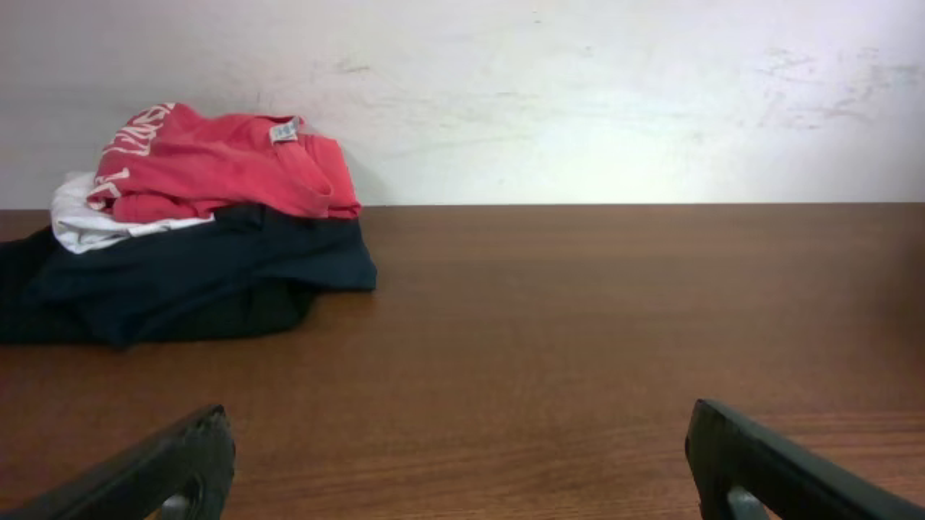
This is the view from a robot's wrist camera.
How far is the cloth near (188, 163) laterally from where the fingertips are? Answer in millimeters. Approximately 232 mm left.
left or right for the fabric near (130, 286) Left!
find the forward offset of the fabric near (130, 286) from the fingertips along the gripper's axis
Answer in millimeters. Estimated 232 mm.
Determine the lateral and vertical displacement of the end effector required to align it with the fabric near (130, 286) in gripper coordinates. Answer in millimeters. Move 249 mm left and 98 mm down.
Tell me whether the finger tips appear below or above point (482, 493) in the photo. The finger tips appear above point (482, 493) in the photo.
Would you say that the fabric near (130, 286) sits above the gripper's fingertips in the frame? Yes.
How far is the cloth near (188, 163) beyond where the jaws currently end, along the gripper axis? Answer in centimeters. 32 cm in the pointing direction.
